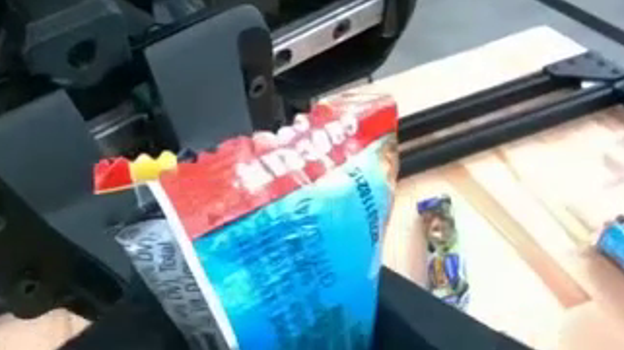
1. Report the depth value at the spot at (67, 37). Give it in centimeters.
13.0 centimeters.
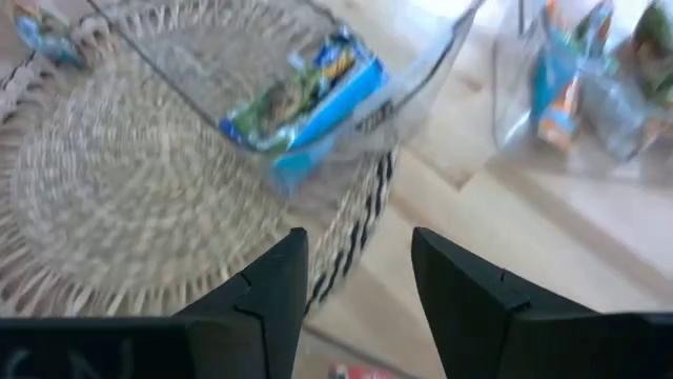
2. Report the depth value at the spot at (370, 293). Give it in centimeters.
22.4 centimeters.
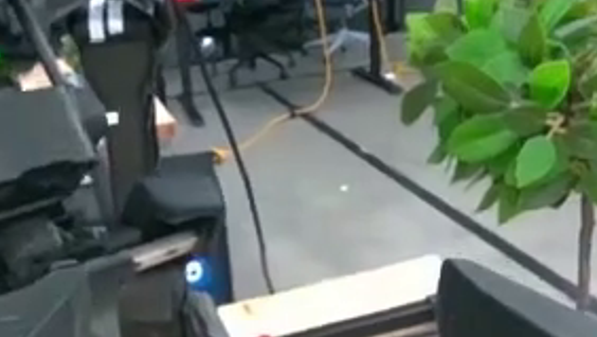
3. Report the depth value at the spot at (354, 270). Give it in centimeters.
260.4 centimeters.
